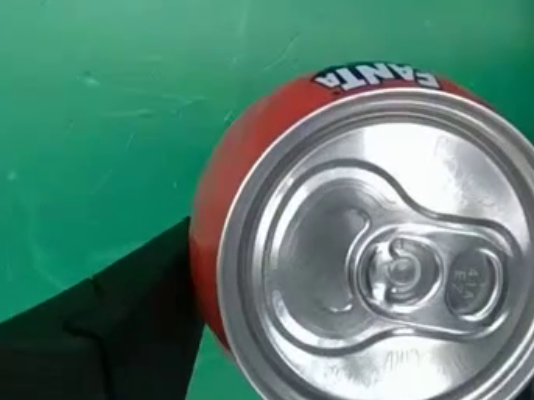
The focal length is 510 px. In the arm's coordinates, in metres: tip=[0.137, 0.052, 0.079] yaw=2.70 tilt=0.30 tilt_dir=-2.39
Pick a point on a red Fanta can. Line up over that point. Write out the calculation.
Red Fanta can: pixel (382, 266)
Where the gripper would land: (367, 240)
Error right in the image ≈ -0.004 m
Error up in the image ≈ 0.005 m (measured in the arm's xy plane; from this camera angle, the point appears below the landing spot)
Image right, in the arm's axes = (cos(yaw), sin(yaw)) = (cos(2.70), sin(2.70)) = (-0.904, 0.427)
Image up, in the arm's axes = (-sin(yaw), cos(yaw)) = (-0.427, -0.904)
Move = error right × image right + error up × image up = -0.004 × (-0.904, 0.427) + 0.005 × (-0.427, -0.904) = (0.001, -0.006) m
Target = tip + move = (0.137, 0.052) + (0.001, -0.006) = (0.138, 0.046) m
Length of the move = √(0.001² + (-0.006)²) = 0.006 m
Lined up to begin with (within 0.02 m)? 0.006 < 0.02, so yes
